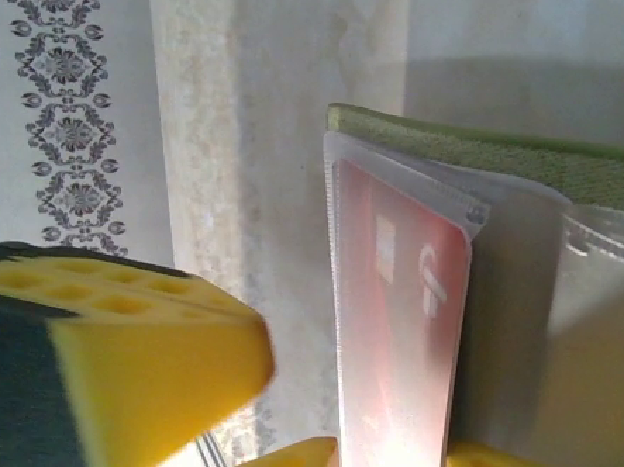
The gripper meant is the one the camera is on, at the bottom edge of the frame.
How far past the fingertips, in the pointing direction, is the red credit card @ <404, 258>, in meters? A rough figure will do. Roughly 0.02 metres ahead of the tips.
So if I just push forward from here, do I pass within 0.04 metres of the red credit card @ <404, 258>? yes
